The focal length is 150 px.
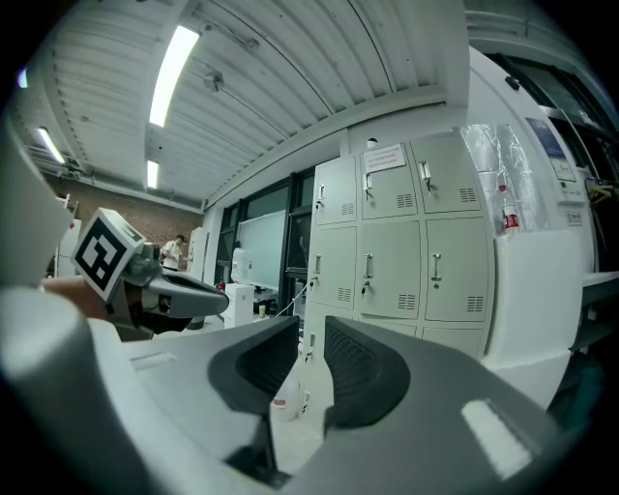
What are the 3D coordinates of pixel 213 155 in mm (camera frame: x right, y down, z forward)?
(-1706, -1569, 2011)

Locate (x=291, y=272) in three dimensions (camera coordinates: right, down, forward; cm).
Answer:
(-26.2, 34.6, 186.9)

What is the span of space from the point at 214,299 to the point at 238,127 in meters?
2.315

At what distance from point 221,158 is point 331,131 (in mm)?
1957

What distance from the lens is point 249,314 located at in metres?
1.696

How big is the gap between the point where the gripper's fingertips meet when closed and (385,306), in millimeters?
607

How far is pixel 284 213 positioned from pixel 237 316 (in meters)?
1.609

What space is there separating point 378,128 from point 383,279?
1.487 metres

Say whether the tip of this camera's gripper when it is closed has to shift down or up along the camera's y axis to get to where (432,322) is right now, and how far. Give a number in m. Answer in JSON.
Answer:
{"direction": "down", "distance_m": 0.254}

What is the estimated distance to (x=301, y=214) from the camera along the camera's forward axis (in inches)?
77.02

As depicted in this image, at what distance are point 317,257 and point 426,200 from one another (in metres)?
0.611

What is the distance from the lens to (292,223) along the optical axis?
6.655ft

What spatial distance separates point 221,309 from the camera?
16.4cm

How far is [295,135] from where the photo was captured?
1.733 metres

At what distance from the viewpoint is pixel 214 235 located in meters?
3.484

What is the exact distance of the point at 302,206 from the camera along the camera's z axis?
6.990ft

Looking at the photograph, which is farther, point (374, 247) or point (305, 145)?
point (305, 145)

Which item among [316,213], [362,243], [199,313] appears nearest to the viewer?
[199,313]

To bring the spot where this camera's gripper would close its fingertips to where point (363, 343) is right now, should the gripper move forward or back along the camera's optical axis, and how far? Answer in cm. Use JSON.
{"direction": "back", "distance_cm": 3.6}

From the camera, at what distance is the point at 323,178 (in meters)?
0.890

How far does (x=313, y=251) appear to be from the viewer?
0.842 meters

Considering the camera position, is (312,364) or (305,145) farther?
(305,145)

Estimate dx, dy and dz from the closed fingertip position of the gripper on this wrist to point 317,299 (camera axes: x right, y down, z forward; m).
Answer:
(0.040, 0.243, 0.670)

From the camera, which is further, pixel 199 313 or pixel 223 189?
pixel 223 189

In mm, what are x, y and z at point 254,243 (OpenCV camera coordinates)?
(-1065, -46, 2629)

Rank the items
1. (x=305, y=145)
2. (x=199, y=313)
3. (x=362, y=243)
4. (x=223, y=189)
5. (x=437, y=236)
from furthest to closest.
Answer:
1. (x=223, y=189)
2. (x=305, y=145)
3. (x=362, y=243)
4. (x=437, y=236)
5. (x=199, y=313)

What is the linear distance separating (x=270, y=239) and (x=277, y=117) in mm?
1760
